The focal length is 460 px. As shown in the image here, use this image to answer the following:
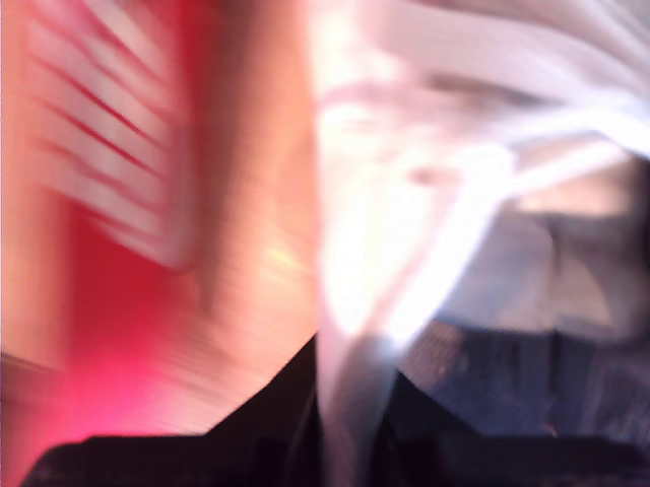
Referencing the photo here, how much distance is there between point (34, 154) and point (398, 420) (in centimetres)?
21.8

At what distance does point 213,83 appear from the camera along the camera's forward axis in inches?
7.67

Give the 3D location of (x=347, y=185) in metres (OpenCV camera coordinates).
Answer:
(0.007, -0.024, 0.192)

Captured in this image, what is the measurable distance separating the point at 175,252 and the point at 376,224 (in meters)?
0.094

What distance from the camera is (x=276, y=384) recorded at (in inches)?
3.80

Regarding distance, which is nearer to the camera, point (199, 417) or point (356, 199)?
point (356, 199)

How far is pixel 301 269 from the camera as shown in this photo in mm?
200

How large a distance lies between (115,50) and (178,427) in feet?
0.587

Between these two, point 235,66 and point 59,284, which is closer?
point 235,66

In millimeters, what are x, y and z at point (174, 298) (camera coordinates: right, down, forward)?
(-74, 26, 219)

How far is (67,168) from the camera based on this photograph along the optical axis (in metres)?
0.217

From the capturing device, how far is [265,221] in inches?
7.88

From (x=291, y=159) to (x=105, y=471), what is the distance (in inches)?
6.01

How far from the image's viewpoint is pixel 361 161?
191 mm

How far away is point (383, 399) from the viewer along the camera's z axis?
91 millimetres

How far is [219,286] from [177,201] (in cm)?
4.3

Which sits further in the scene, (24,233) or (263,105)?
(24,233)

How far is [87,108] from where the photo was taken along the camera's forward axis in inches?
8.14

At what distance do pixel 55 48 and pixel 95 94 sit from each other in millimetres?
27

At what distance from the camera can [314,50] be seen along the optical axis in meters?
0.184

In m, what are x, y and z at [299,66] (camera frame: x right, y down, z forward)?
(-0.013, -0.071, 0.186)
